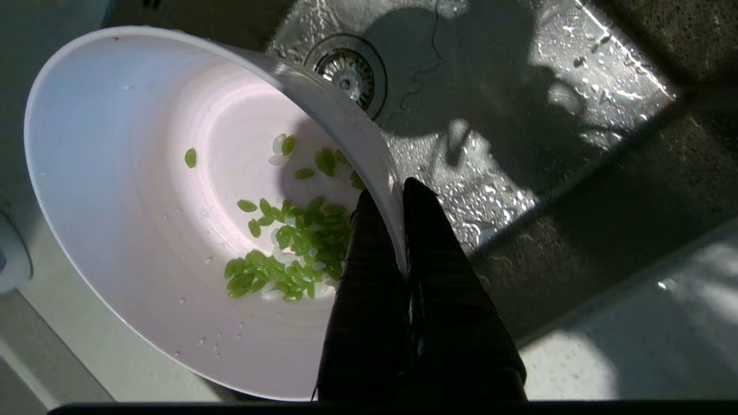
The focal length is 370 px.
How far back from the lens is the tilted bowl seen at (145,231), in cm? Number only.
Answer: 15.1
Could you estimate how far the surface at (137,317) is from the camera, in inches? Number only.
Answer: 5.5
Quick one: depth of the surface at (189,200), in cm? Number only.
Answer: 16.0
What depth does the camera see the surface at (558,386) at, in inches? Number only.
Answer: 9.2
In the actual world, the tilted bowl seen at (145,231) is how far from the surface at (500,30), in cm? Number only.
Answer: 37.4
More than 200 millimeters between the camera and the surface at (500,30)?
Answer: Yep
